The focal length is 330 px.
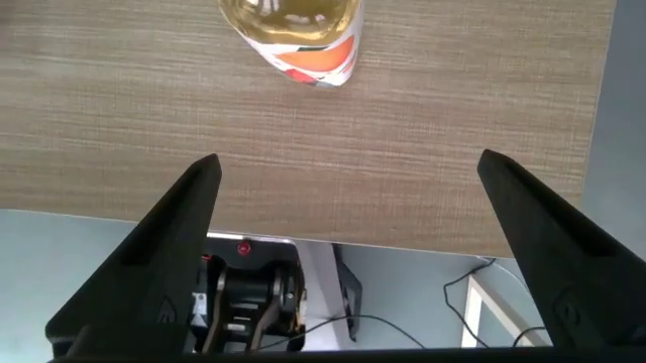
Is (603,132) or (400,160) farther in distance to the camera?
(603,132)

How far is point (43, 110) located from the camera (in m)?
0.273

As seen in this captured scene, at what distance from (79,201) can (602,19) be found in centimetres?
43.1

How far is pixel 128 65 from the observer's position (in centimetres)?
26.4

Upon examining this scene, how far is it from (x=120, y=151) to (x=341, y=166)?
18.2cm

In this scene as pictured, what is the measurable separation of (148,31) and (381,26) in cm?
18.3

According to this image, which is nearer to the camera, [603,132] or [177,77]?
[177,77]

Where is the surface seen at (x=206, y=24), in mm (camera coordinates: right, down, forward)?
(-90, -122, 256)

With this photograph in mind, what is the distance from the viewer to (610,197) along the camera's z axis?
0.901 meters

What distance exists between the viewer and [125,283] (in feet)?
0.245

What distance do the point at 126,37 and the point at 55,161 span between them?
12.1 centimetres

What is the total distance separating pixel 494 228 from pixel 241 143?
0.206 m

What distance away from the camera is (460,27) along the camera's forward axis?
0.239 metres

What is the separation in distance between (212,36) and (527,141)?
253 mm

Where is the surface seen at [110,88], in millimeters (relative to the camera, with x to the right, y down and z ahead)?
(-172, -75, 267)

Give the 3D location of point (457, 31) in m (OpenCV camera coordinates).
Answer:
(0.100, -0.109, 0.240)

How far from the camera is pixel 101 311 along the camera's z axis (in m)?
0.068

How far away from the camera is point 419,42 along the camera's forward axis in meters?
0.243

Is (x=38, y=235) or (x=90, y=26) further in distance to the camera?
(x=38, y=235)

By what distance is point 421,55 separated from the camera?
0.798ft

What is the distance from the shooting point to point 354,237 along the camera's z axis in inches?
10.22
